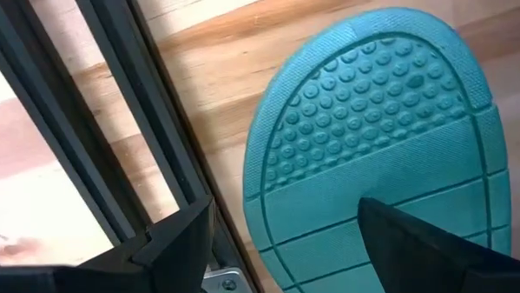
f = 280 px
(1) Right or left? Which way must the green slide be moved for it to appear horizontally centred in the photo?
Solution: left
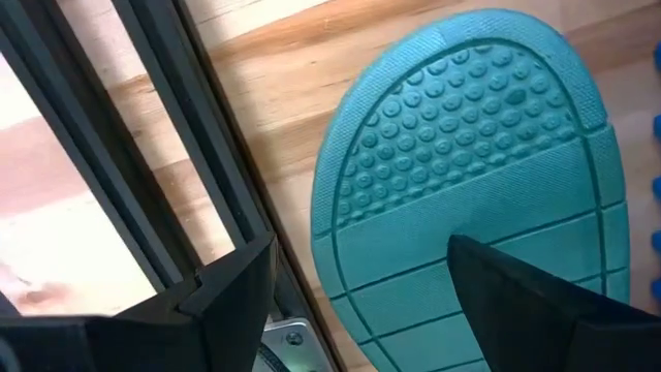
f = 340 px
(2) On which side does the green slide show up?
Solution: right
